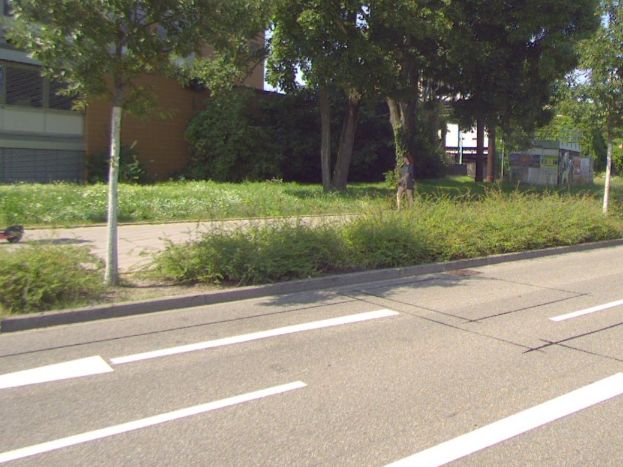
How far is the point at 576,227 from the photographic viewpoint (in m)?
11.5

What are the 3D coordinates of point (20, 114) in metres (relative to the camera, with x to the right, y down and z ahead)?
(-10.07, -4.09, 22.46)

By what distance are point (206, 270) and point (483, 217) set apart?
5217 millimetres

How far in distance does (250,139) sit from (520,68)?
11.9 m

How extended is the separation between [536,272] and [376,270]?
249cm

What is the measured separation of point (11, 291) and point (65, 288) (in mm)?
514

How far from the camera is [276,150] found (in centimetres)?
2851

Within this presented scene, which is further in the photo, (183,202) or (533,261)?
(183,202)

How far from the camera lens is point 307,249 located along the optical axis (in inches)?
321

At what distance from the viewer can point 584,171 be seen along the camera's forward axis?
3363 cm

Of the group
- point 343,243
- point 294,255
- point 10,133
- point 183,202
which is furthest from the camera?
point 10,133

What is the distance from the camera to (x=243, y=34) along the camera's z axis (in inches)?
295

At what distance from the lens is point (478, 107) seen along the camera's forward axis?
20.4m

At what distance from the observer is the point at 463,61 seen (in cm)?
1760

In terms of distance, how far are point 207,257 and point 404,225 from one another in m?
3.50

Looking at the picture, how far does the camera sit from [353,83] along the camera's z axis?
53.4 feet

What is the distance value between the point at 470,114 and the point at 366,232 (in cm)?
1274

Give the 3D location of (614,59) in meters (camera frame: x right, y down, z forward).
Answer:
(7.12, -3.92, 12.89)

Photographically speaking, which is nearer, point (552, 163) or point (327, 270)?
point (327, 270)

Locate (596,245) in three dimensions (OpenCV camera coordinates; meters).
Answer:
(6.03, 0.29, 11.95)

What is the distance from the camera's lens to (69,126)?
942 inches

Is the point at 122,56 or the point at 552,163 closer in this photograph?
the point at 122,56

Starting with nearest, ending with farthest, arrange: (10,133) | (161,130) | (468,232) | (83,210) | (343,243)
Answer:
1. (343,243)
2. (468,232)
3. (83,210)
4. (10,133)
5. (161,130)
